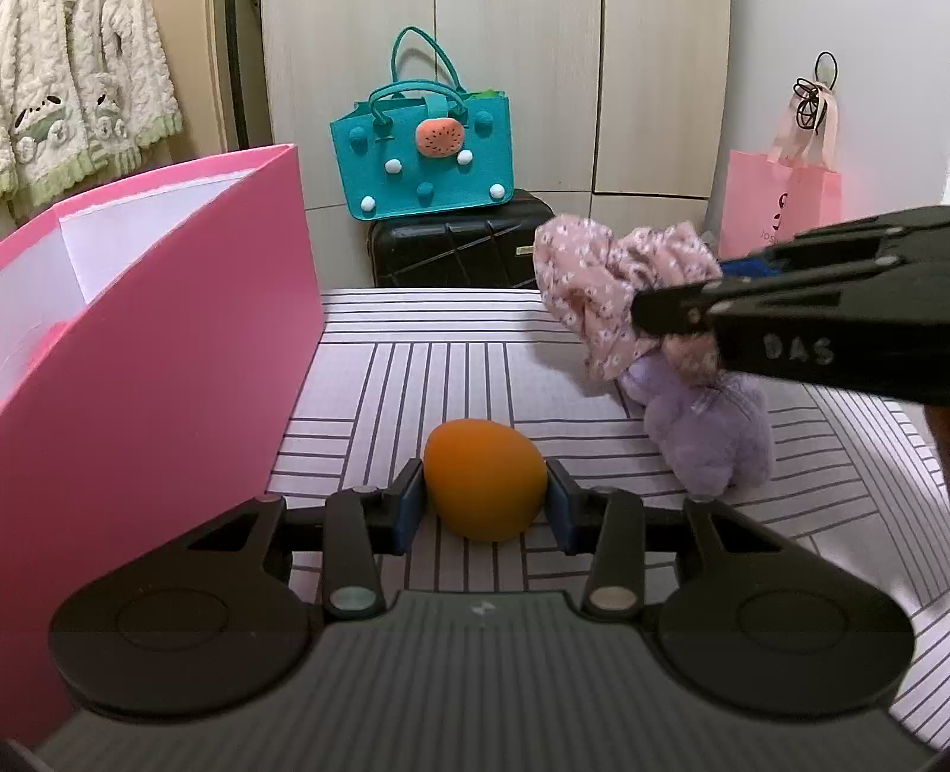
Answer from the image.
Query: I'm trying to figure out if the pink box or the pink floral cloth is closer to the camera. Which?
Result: the pink box
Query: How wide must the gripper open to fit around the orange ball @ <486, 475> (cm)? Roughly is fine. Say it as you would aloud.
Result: four centimetres
